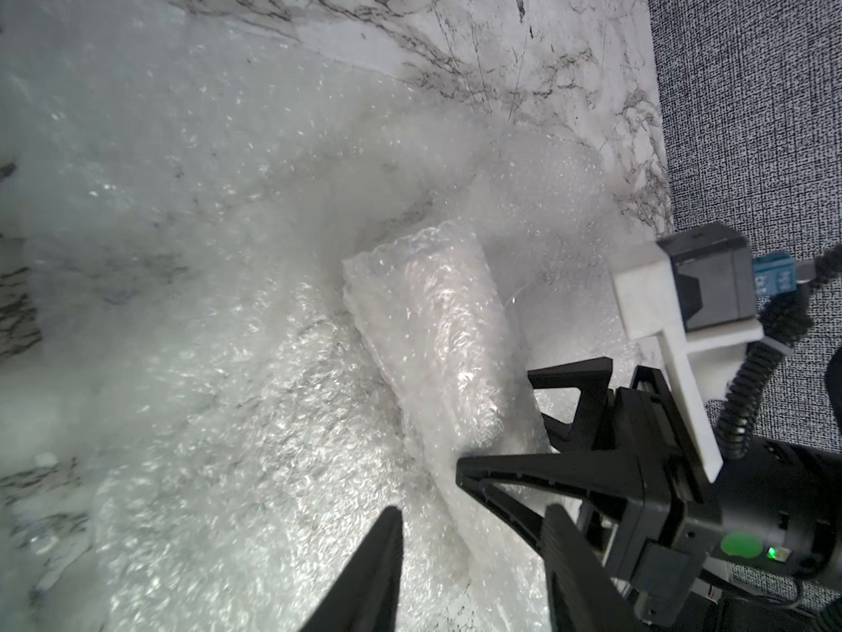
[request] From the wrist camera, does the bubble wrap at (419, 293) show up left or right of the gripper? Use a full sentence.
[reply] Relative to the gripper, the bubble wrap at (419, 293) is on the left.
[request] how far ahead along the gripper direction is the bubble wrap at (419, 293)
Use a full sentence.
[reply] Projected onto the approach axis, the distance from the fingertips to the bubble wrap at (419, 293) comes to 0.086 metres.
